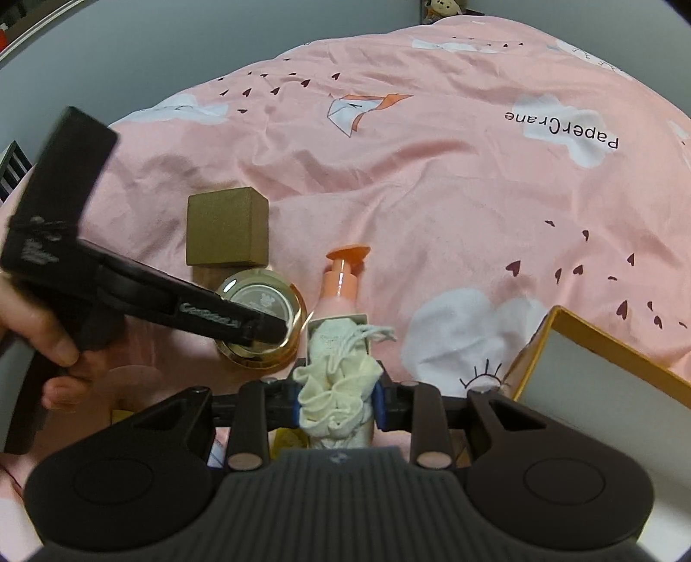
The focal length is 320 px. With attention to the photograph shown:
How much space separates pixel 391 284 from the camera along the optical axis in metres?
0.23

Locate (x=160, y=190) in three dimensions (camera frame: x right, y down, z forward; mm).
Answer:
(-165, -91, 248)

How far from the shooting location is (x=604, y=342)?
109 millimetres

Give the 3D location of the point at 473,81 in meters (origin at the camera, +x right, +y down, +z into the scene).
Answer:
(0.199, -0.322, 0.389)

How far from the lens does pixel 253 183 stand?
0.29 meters

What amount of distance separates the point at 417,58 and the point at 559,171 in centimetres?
29.8

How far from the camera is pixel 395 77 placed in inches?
16.02

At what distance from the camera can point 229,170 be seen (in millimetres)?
285

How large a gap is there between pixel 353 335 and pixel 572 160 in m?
0.38

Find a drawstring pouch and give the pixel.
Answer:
(339, 381)

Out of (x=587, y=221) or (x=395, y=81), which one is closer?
(x=587, y=221)

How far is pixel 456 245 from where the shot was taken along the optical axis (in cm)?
22.1

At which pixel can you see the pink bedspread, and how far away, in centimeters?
(432, 172), 27.6 centimeters

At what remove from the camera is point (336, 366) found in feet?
0.41

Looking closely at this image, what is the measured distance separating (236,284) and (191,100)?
12.80 inches

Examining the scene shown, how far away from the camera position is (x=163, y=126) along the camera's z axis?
0.832ft

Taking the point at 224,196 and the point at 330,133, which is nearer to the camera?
the point at 224,196

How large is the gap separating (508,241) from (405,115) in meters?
0.22

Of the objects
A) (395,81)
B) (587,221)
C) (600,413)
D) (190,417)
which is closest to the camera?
(190,417)
